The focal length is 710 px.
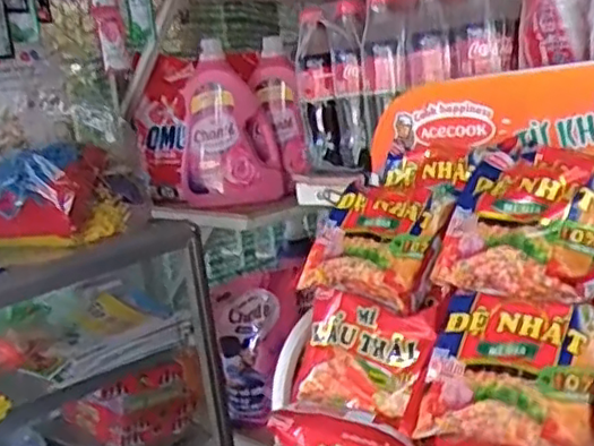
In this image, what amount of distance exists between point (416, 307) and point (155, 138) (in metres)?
1.255

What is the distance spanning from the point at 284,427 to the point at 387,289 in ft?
0.455

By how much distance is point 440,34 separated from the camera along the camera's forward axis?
2.343 feet

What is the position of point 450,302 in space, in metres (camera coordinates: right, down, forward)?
(0.116, 0.060, 0.537)

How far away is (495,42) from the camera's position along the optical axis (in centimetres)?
67.6

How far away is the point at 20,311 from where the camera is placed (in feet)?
4.010

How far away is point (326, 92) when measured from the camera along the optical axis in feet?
2.846

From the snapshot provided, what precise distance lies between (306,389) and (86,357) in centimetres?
72.3

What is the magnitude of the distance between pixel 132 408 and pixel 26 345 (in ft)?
0.855

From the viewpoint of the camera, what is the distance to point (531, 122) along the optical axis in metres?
0.612

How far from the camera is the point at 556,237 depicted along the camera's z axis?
1.640ft

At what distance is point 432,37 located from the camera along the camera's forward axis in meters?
0.724

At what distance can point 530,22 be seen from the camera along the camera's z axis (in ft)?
2.132

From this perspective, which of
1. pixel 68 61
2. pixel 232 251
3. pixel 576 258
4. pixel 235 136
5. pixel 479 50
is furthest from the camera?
pixel 232 251

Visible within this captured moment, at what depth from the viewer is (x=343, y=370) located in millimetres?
583

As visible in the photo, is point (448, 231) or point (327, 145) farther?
point (327, 145)

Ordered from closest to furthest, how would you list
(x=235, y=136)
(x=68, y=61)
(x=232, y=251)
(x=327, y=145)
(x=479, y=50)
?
(x=479, y=50)
(x=327, y=145)
(x=68, y=61)
(x=235, y=136)
(x=232, y=251)

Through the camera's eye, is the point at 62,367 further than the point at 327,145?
Yes

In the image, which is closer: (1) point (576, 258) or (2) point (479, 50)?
(1) point (576, 258)

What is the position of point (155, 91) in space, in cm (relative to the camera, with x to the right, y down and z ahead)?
(-35.0, -32.7, 174.9)

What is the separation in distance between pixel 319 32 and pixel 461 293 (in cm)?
43.8

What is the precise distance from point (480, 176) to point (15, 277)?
861 millimetres

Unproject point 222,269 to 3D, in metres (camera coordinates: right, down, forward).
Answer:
(-0.266, 0.167, 2.516)
